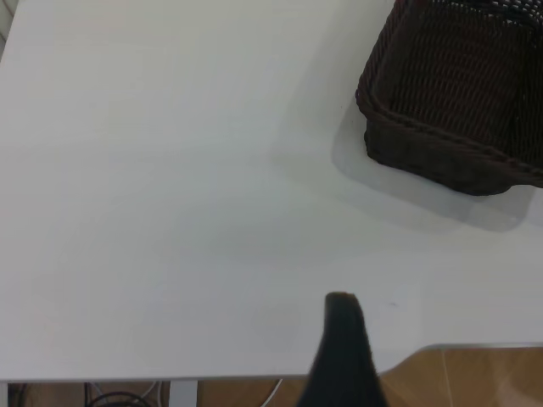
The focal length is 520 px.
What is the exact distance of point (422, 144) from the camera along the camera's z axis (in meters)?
0.449

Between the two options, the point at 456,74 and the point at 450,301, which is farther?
the point at 456,74

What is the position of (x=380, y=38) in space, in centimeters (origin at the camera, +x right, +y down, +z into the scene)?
(9.4, -15.7, 47.9)

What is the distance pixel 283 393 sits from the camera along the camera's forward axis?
1.250 m

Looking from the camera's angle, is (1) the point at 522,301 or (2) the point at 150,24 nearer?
(1) the point at 522,301

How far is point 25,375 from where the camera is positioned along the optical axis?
0.451 m

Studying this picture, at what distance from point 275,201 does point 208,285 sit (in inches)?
4.30

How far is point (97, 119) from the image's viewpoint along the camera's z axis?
57.0 centimetres

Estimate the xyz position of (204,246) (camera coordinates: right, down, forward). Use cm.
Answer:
(-7.1, 3.6, 50.6)

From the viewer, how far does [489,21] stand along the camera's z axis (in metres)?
0.631

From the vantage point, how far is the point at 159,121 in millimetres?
570

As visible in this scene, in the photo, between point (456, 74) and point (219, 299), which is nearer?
point (219, 299)

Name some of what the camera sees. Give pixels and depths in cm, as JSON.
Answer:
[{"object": "black basket", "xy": [458, 93], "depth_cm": 58.2}]

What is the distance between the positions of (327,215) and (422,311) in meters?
0.128

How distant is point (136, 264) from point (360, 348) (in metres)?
0.425

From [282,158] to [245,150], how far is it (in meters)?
0.040

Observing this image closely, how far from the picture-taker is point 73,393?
1.307 metres

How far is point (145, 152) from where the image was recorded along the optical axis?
0.552 meters
